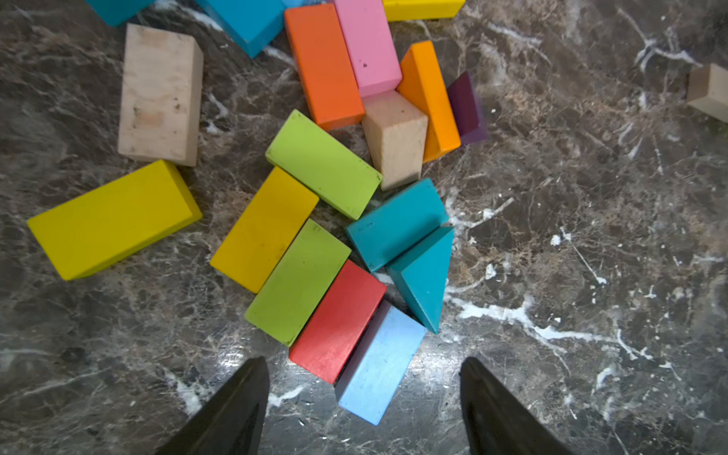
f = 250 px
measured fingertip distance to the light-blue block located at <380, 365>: 6.2 centimeters.
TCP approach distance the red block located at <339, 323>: 4.3 centimeters.
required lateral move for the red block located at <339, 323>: Left.
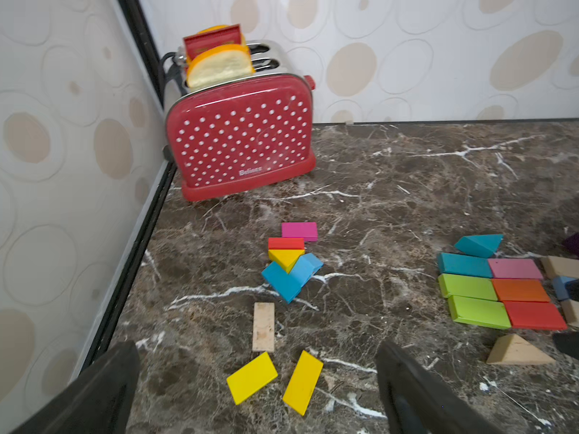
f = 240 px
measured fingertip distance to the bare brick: 26.3 centimeters.
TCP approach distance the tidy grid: 19.0 centimeters.
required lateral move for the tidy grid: Right.
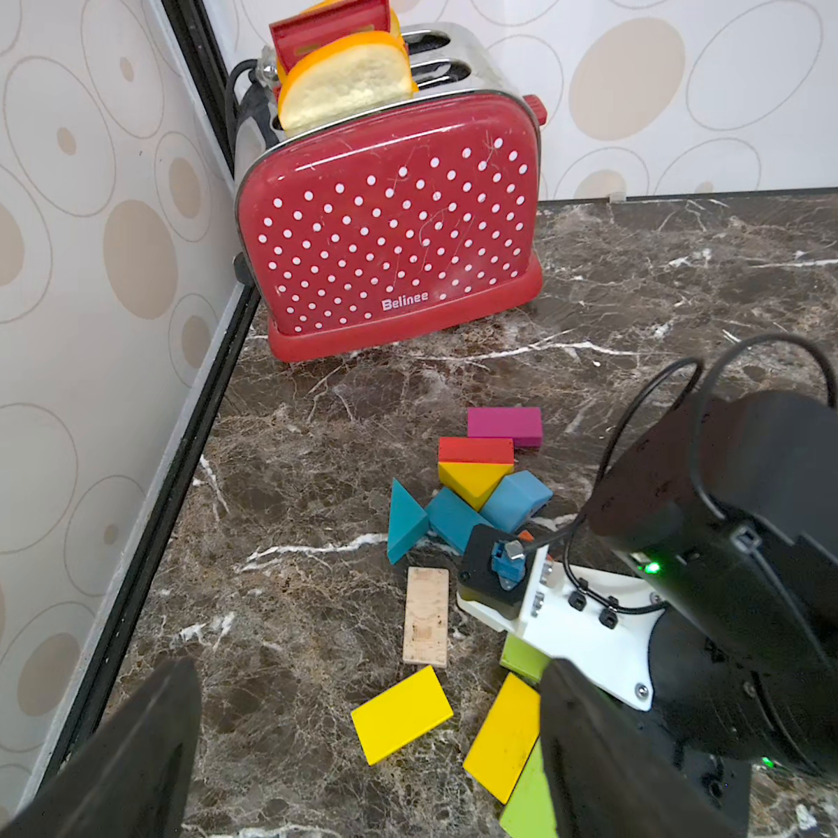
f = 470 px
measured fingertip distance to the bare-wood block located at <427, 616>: 24.8 centimeters.
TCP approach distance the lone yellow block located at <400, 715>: 12.4 centimeters.
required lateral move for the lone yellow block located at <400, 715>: Right.
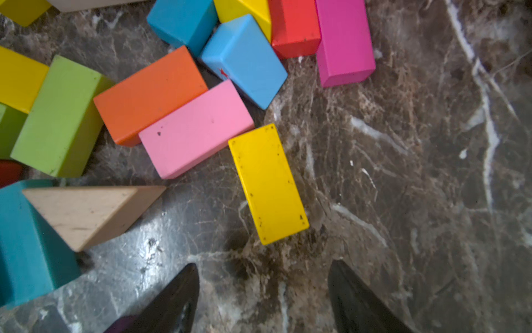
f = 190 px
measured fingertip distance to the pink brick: 8.1 centimeters.
